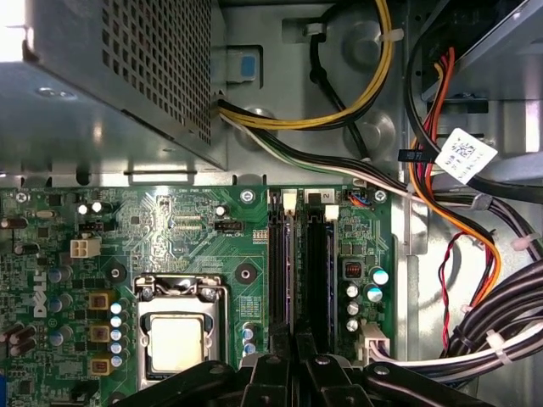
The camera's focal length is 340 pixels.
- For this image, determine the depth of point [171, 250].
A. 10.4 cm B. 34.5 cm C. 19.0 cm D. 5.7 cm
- C. 19.0 cm
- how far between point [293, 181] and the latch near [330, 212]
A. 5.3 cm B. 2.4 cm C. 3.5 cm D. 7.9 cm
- C. 3.5 cm
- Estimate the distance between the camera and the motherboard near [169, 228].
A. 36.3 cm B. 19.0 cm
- B. 19.0 cm
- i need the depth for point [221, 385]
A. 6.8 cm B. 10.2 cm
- B. 10.2 cm
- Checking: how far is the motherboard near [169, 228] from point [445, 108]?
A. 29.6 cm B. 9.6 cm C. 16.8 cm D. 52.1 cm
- C. 16.8 cm
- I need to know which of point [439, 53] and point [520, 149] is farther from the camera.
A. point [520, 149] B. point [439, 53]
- A. point [520, 149]
